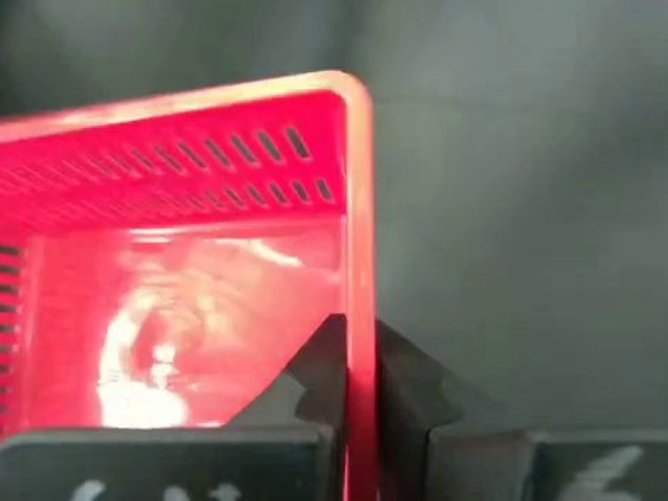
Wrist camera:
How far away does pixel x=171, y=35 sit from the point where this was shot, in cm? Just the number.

15.4

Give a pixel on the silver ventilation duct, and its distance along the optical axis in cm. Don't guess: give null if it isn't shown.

null

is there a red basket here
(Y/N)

Y

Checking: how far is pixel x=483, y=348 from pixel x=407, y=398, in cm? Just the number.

10.1

